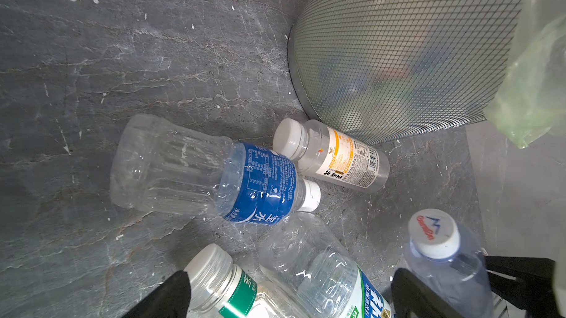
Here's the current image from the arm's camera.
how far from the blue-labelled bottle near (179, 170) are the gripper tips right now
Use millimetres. 95
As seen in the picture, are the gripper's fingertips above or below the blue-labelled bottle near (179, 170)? below
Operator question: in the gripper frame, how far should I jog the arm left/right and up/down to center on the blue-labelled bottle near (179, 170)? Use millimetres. 71 to the left, 25 up
